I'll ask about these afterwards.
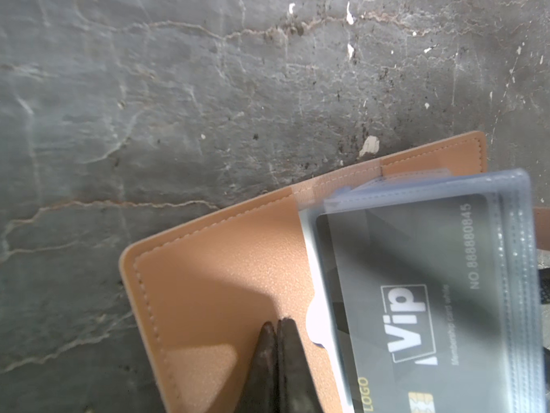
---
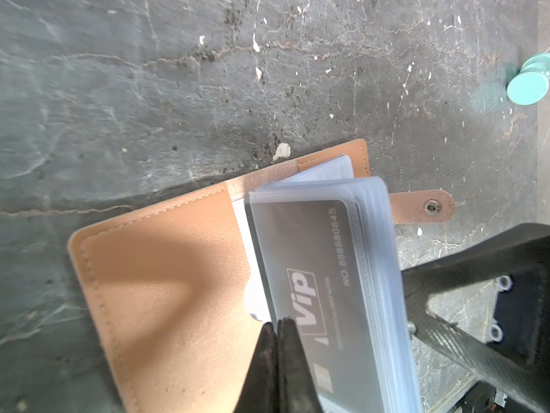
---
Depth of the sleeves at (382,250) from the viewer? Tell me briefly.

3.5 in or so.

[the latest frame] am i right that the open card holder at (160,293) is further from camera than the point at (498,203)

no

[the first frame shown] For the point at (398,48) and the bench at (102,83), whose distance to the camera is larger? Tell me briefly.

Probably the point at (398,48).

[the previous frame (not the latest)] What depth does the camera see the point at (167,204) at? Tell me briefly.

Looks like 3.3 in.

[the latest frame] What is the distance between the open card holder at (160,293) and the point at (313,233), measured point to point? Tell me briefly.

2.5 in or so.

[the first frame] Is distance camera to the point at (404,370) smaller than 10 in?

yes

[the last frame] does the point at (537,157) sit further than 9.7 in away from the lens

yes

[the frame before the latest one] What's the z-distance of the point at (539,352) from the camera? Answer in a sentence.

The point at (539,352) sits about 3.3 in away.

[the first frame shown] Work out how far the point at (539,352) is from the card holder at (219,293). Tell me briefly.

~3.9 in

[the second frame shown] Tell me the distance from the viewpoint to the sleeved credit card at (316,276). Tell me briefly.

Approximately 4.2 in.

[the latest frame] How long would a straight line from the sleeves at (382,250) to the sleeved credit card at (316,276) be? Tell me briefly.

About 1.1 in, straight-line.

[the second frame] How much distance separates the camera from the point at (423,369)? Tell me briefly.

9.6 in.

